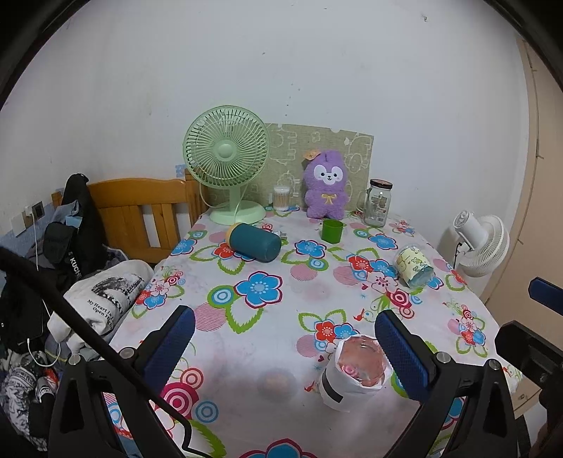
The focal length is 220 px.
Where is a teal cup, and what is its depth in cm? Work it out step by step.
Position in the image: (255, 242)
Edge pixels: (226, 233), (280, 252)
Size in pixels = sqrt((280 - 226)^2 + (252 - 233)^2) = 57 px
Physical size ≈ 12.3 cm
Distance = focal length * physical size / size in pixels = 220 * 12.3 / 57 = 47.5 cm
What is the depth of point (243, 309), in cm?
33.2
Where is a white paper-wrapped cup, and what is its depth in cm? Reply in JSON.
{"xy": [352, 384], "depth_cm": 15.8}
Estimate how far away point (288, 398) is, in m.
0.205
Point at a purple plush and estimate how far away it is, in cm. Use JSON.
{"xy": [326, 190], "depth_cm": 63.5}
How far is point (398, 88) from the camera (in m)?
0.537
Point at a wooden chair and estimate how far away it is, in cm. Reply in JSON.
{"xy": [141, 208], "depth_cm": 72.7}
